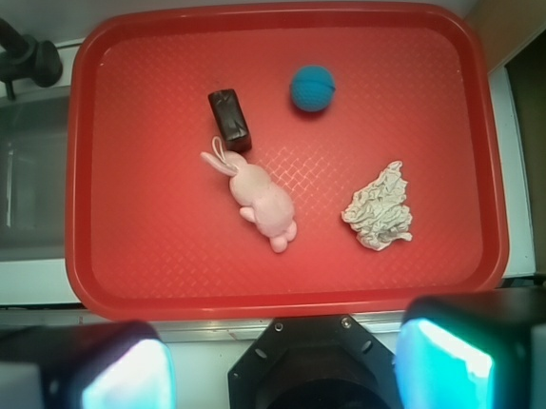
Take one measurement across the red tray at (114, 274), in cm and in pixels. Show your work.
True size ~ 40.6 cm
Opposite edges: (68, 168), (496, 151)
Size in pixels = sqrt((496 - 68)**2 + (168 - 151)**2) = 428 px
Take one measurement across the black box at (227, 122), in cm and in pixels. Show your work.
True size ~ 2.4 cm
Opposite edges: (217, 126), (244, 117)
Size in pixels = sqrt((244 - 217)**2 + (126 - 117)**2) = 28 px
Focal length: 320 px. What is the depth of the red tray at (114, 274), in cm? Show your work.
Distance from the camera = focal length * true size / size in pixels = 320 * 40.6 / 428 = 30.4 cm
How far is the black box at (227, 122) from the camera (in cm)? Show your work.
Distance from the camera = focal length * true size / size in pixels = 320 * 2.4 / 28 = 27.4 cm
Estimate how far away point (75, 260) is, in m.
0.275
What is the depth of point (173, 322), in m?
0.289
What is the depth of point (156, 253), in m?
0.290
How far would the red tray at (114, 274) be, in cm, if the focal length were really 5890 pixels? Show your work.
Distance from the camera = focal length * true size / size in pixels = 5890 * 40.6 / 428 = 558.7 cm
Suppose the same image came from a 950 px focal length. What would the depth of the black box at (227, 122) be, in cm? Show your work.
Distance from the camera = focal length * true size / size in pixels = 950 * 2.4 / 28 = 81.4 cm
